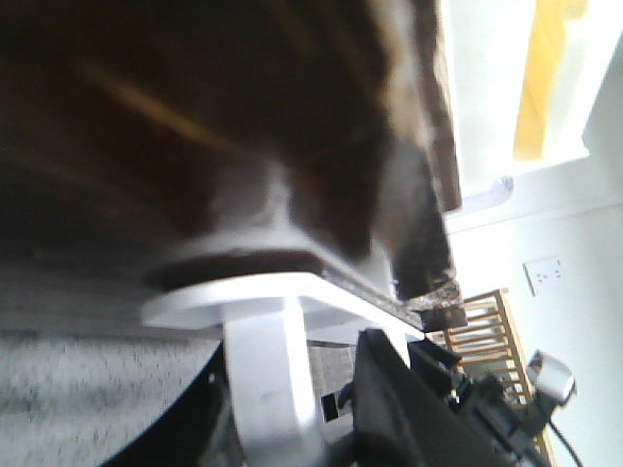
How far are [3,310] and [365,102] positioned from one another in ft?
0.233

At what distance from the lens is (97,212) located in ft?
0.210

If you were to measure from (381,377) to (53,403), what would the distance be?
0.143m

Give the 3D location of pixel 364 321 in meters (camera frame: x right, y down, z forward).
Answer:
(0.015, 0.025, 0.149)

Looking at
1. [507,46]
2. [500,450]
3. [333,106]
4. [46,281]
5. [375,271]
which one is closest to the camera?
[333,106]

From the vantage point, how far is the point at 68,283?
85mm

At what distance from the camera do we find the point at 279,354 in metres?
0.092

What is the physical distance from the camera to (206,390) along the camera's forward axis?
8.6 centimetres

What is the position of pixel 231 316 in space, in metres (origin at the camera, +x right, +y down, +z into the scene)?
(-0.014, 0.015, 0.092)

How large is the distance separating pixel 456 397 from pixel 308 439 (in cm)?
41.3

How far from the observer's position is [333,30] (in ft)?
0.158

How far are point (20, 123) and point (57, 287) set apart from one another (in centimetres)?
4.5

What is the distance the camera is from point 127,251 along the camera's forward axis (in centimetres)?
7.7

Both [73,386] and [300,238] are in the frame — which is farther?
[73,386]

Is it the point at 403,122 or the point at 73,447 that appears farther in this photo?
the point at 73,447

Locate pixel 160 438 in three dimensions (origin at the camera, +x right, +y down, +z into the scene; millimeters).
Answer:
(-21, 28, 73)

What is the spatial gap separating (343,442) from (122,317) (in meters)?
0.052

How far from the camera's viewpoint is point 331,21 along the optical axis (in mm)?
47

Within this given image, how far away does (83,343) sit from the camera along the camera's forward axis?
206 mm

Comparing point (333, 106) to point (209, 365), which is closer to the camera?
point (333, 106)

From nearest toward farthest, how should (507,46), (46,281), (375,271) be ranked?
(46,281), (375,271), (507,46)

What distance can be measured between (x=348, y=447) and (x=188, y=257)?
1.95 inches

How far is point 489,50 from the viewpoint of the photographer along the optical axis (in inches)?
7.10
